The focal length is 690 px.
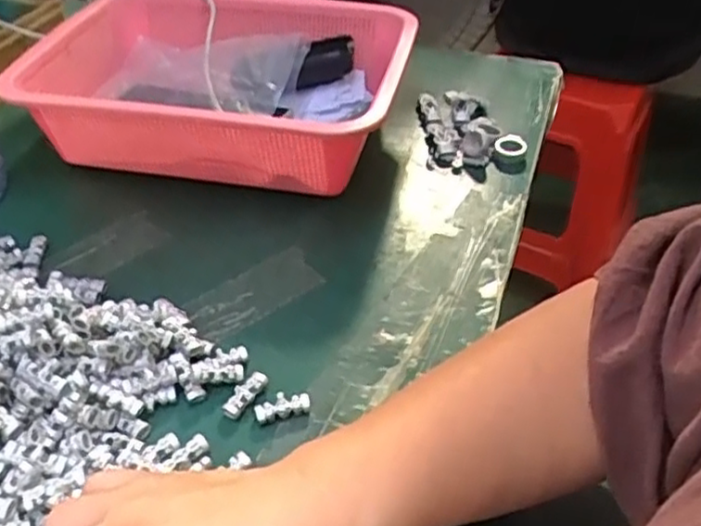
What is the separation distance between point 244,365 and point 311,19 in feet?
1.188

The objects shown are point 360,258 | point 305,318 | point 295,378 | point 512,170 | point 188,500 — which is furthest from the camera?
point 512,170

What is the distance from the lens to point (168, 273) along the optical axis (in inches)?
18.29

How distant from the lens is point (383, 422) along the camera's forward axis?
0.301 meters

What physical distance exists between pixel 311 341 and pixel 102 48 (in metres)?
0.360

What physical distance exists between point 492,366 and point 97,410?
0.205 m

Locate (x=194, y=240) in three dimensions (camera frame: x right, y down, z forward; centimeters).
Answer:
(-11.3, -1.6, 49.3)

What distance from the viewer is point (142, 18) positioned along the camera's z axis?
0.615 metres

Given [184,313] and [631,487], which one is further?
[184,313]

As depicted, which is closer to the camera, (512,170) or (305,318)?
(305,318)

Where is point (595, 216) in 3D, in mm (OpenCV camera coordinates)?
(471, -89, 1334)

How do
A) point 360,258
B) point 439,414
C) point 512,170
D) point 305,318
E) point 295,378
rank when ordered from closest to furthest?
1. point 439,414
2. point 295,378
3. point 305,318
4. point 360,258
5. point 512,170

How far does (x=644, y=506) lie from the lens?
0.312 m

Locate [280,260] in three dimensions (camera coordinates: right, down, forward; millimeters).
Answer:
(-49, -2, 482)

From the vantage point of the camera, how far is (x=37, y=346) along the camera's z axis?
367 mm

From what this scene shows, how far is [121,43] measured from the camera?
622 millimetres

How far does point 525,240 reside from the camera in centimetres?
131.1

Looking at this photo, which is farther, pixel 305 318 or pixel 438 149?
pixel 438 149

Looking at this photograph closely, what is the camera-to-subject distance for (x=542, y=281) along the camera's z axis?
4.641 feet

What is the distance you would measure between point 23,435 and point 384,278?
23.6cm

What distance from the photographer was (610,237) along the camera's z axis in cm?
139.7

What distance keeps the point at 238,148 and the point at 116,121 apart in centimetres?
9.4

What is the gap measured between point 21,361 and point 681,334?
1.060 ft
